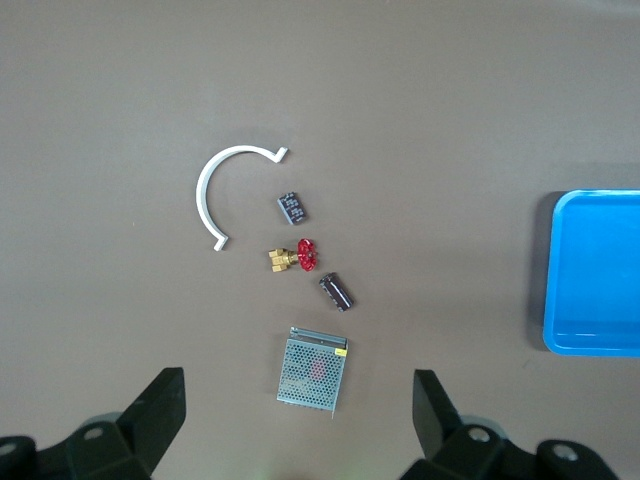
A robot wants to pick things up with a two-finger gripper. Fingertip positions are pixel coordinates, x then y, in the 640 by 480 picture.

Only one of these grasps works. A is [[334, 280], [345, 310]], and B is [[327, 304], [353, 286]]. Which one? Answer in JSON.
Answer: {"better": "B", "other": "finger_hits_object"}

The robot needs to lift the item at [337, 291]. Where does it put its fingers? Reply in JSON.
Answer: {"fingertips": [[325, 297], [347, 283]]}

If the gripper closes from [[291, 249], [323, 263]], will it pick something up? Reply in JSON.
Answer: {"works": true}

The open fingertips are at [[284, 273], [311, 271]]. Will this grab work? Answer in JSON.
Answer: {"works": false, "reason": "finger_hits_object"}

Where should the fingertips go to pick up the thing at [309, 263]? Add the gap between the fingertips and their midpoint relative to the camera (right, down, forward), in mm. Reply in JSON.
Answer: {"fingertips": [[293, 254], [320, 251]], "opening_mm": 44, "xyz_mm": [-26, 14, 629]}

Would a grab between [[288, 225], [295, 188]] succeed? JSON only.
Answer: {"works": true}

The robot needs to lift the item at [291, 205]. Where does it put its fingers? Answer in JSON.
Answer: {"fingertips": [[279, 214], [306, 201]]}

